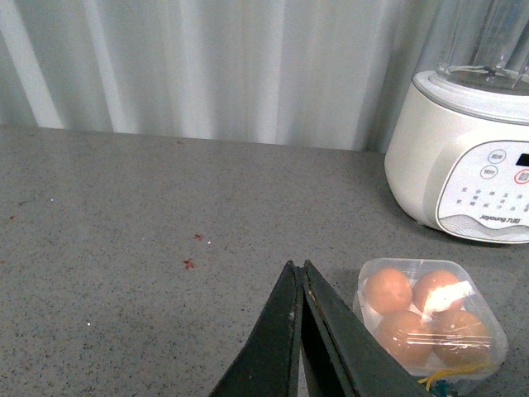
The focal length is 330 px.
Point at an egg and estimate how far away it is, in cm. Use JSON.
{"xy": [388, 289], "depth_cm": 29.2}
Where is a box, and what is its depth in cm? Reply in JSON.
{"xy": [452, 341], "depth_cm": 24.9}
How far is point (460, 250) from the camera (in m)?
0.418
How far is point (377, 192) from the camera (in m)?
0.525
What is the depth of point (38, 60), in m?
0.600
